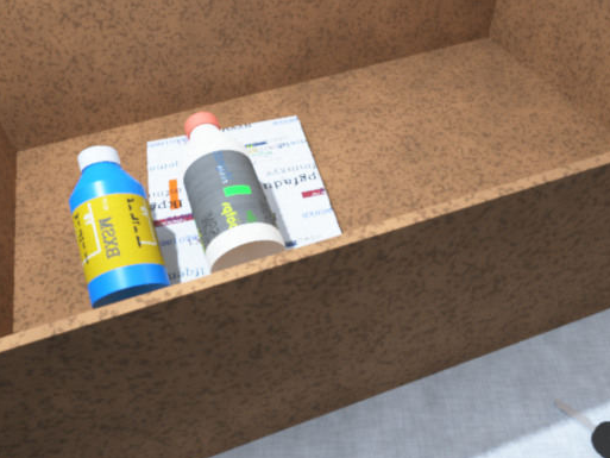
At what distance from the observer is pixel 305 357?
28.5cm

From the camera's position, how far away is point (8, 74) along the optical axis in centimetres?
50.7

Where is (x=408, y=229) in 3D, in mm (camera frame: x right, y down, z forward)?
(47, 0, 236)

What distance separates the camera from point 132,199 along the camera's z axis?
0.379m

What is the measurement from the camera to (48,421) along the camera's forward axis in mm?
242

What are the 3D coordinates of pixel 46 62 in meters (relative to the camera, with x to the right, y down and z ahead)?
(-0.253, -0.163, 0.512)

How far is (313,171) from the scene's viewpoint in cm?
49.4

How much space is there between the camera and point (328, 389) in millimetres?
324

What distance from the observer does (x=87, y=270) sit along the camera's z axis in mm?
361

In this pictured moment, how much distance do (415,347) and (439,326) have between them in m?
0.022

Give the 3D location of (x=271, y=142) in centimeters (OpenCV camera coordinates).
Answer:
(-3.4, -8.8, 52.9)

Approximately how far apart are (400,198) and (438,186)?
0.132 ft

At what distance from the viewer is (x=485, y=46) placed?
66.4 cm

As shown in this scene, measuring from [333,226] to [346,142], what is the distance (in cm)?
13.7

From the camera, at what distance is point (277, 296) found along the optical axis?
23.7 centimetres
